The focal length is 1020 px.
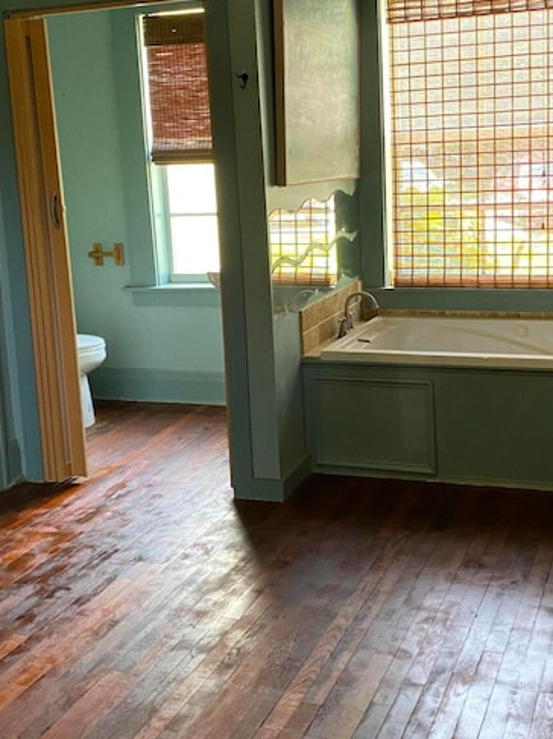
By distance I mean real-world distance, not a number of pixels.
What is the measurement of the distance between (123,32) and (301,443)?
2.64m

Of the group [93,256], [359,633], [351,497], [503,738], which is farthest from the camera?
[93,256]

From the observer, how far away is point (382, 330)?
4.93m

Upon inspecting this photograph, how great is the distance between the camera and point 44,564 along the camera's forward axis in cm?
374

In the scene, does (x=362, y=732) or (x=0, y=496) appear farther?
(x=0, y=496)

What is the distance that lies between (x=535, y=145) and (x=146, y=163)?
2.17 meters

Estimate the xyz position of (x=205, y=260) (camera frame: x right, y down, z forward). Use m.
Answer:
(-0.41, -0.63, 5.85)

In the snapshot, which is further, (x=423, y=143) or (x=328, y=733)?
(x=423, y=143)

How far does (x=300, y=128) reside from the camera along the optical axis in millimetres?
4068

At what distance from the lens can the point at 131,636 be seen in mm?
3182

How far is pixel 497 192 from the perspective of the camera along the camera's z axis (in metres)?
4.87

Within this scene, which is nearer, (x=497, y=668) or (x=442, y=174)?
(x=497, y=668)

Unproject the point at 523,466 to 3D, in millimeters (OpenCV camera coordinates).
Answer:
(1017, 395, 4205)

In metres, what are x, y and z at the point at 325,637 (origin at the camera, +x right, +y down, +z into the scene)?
(0.15, 0.80, 3.11)

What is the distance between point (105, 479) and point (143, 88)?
2275mm

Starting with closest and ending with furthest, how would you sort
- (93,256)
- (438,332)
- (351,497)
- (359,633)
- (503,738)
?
(503,738) → (359,633) → (351,497) → (438,332) → (93,256)

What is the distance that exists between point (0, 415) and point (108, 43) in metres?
2.34

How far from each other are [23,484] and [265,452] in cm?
118

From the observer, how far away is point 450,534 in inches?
151

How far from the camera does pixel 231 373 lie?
414 centimetres

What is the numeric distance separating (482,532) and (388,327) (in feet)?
4.65

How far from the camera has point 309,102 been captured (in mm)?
4158

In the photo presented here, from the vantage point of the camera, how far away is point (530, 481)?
4.21m
